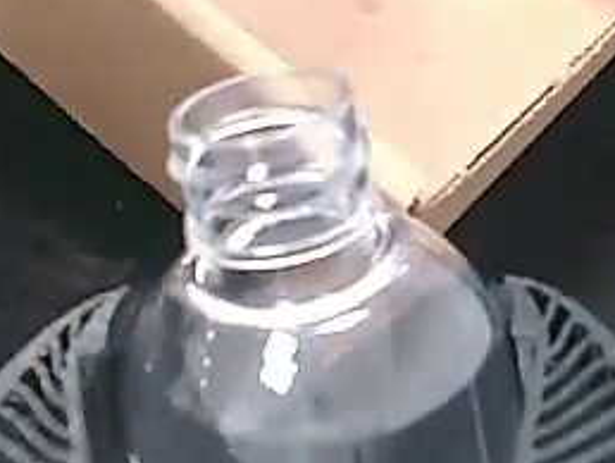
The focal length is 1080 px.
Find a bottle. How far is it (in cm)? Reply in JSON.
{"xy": [320, 399], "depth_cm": 10.2}
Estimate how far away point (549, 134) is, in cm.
25.1
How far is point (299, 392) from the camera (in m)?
0.10
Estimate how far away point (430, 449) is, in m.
0.10
